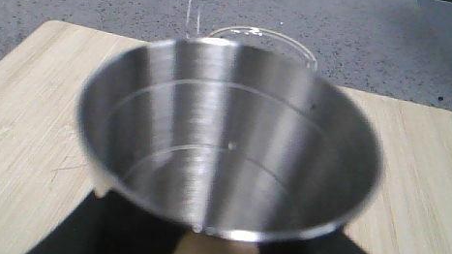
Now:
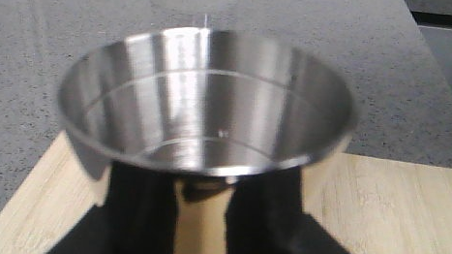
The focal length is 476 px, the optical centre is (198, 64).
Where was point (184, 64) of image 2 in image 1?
moved
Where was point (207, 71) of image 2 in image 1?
moved
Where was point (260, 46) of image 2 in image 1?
moved
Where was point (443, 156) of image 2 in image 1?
[426, 101]
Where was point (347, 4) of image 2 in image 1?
out of view
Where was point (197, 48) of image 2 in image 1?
moved
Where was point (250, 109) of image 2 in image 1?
moved
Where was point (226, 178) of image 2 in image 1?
moved
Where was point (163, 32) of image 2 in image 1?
moved
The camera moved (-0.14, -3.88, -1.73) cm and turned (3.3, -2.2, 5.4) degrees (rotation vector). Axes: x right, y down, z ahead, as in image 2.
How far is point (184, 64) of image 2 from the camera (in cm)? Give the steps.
In image 1: it moved, so can't triangulate
Depth by eye ≈ 9.6 cm
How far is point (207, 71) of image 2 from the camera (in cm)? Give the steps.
In image 1: it moved, so can't triangulate
Depth by eye ≈ 9.5 cm
